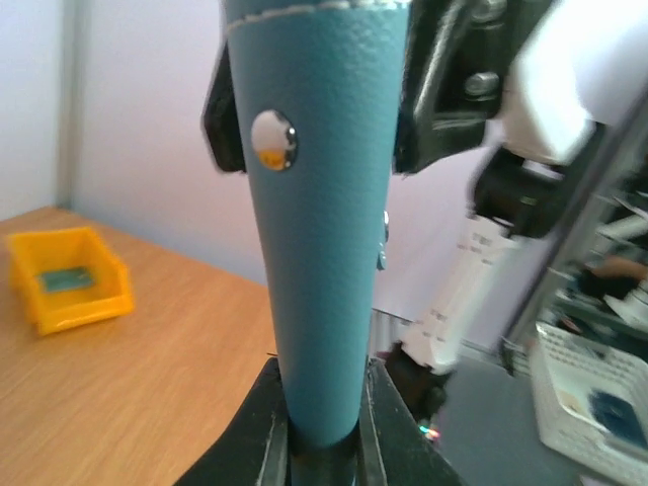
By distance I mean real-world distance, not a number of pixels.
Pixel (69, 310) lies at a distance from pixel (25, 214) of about 39.2 cm.
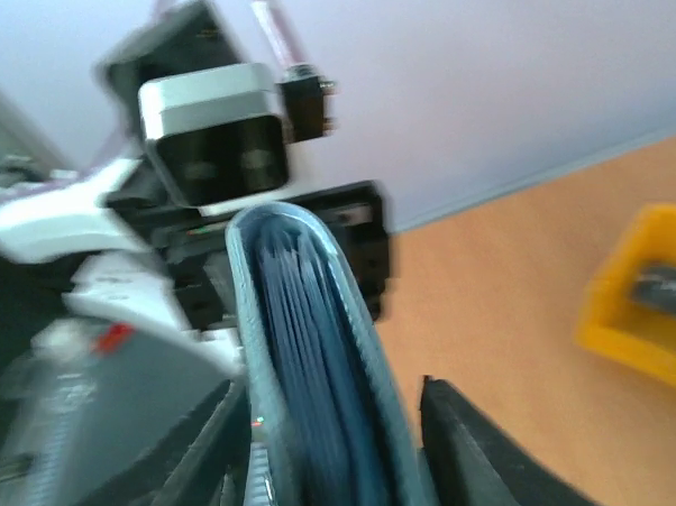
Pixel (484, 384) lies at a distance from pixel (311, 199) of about 41.0 cm.
